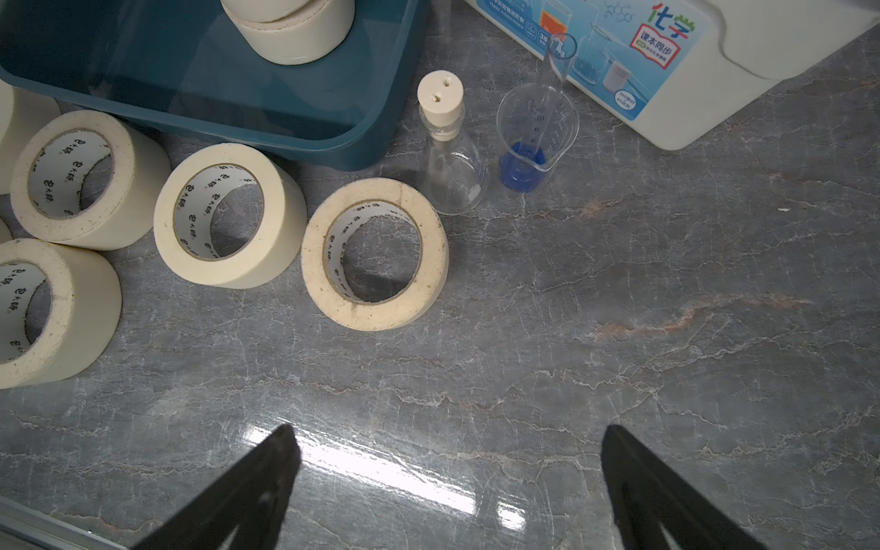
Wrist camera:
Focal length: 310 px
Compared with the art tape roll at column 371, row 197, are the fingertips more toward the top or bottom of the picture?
Bottom.

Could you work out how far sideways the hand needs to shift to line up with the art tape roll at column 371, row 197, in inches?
2.6 in left.

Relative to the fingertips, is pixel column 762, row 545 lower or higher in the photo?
Lower.

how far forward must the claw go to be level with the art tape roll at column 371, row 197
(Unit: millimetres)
190 mm.

